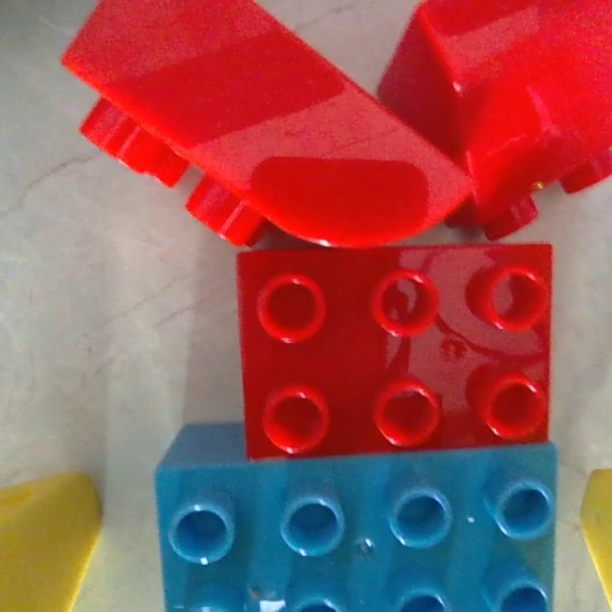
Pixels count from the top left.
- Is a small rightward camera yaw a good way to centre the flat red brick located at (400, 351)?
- Yes.
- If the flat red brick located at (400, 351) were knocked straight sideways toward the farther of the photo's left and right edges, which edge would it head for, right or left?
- Left.
